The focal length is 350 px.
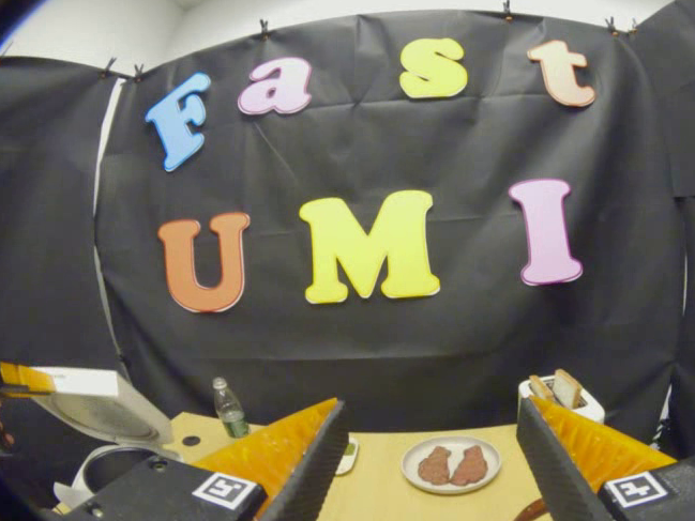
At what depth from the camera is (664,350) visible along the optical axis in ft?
2.249

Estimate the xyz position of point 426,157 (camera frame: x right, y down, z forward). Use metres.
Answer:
(0.207, -0.323, 0.892)

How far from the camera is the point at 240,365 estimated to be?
3.165 feet

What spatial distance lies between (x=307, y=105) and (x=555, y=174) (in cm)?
76.3

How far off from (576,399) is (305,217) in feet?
2.717

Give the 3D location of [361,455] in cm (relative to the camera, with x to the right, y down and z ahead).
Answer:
(0.6, 51.0, 68.5)

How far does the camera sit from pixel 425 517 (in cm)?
43.9

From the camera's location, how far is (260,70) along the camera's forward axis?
965 mm

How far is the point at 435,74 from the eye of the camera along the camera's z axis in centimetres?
88.5

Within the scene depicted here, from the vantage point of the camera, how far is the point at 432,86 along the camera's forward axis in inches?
34.91

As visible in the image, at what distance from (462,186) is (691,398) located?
104.8 cm

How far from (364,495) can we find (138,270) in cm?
99.5

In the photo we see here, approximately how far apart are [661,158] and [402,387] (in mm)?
1142

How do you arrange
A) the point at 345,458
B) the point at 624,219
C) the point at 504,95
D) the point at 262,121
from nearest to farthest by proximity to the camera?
the point at 345,458, the point at 624,219, the point at 504,95, the point at 262,121

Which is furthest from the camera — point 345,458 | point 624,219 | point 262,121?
point 262,121

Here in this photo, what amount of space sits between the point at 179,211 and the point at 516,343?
3.580 ft

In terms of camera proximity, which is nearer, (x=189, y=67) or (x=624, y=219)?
(x=624, y=219)

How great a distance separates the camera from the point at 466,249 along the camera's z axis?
2.823ft

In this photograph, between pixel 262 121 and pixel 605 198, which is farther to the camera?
pixel 262 121

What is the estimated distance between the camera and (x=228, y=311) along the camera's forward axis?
0.972 m

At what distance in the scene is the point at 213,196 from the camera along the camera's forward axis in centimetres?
97.6

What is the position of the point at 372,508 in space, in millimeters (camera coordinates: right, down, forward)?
(11, 524, 487)

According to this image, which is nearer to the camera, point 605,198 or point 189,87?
point 605,198
